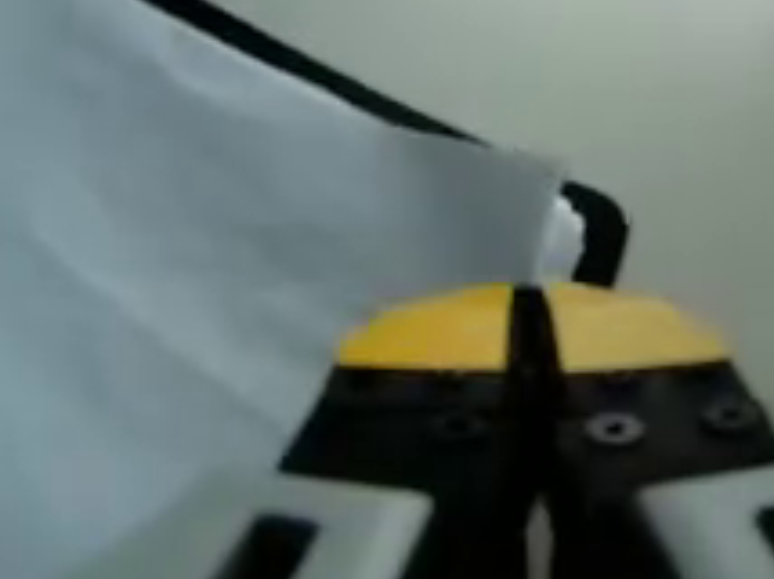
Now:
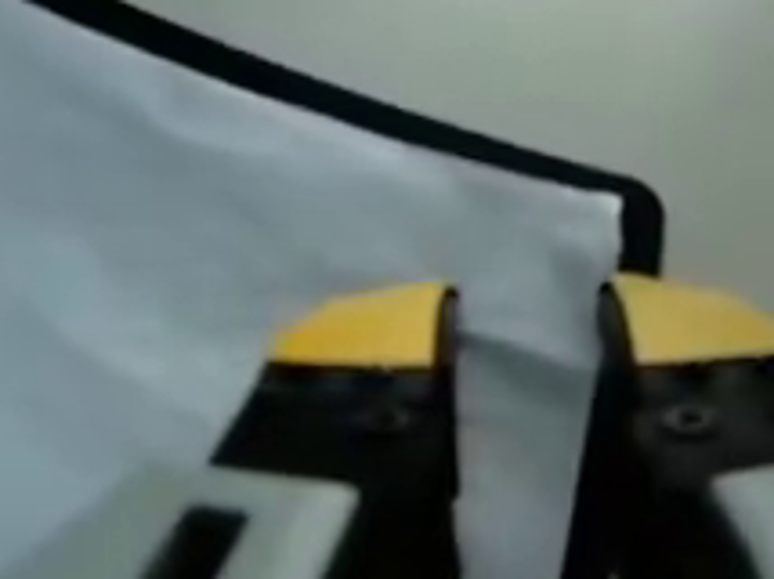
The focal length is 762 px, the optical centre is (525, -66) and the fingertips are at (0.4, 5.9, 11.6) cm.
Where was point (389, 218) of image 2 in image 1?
[381, 205]
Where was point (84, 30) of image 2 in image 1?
out of view
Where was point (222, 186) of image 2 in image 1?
[242, 156]
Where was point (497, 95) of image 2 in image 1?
[500, 106]
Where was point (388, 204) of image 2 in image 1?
[378, 190]
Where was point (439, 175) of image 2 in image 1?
[419, 168]
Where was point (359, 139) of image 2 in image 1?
[359, 125]
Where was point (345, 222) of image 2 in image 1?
[345, 204]
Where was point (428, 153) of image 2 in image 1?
[419, 148]
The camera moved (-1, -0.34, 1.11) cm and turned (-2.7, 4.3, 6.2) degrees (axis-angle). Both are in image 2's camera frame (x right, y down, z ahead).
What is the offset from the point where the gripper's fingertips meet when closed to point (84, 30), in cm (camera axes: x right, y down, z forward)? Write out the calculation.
Same point in image 1: out of view, so can't triangulate
Depth by eye ≈ 15.1 cm
Right of the camera ≈ -10.0 cm
Down from the camera ≈ 2.2 cm
Offset = (right, down, depth) - fingertips = (-10.0, 2.2, 15.1) - (0.4, 5.9, 11.6) = (-10.4, -3.7, 3.5) cm
Between the fingers? no
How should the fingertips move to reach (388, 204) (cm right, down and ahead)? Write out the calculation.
Same point in image 1: (378, 190)
Lens distortion: large, but it has little effect on this depth
Corrected for the turn = (378, 190) rotated by (2.7, -4.3, -6.2) degrees = (347, 172)
Disparity in x = 347 - 388 = -41 px
Pixels from centre = 347 - 525 = -178 px
Depth = (focal length · move right - pixels from centre · move ahead) / disparity = (762 · (-1) - (-178) · 1.11) / (-41) = (-762 - (-197.58)) / (-41) = -564.42 / (-41) = 13.8 cm
Right of the camera ≈ -2.6 cm
Down from the camera ≈ 5.2 cm
Offset = (right, down, depth) - fingertips = (-2.6, 5.2, 13.8) - (0.4, 5.9, 11.6) = (-3.0, -0.7, 2.2) cm
Between the fingers? no
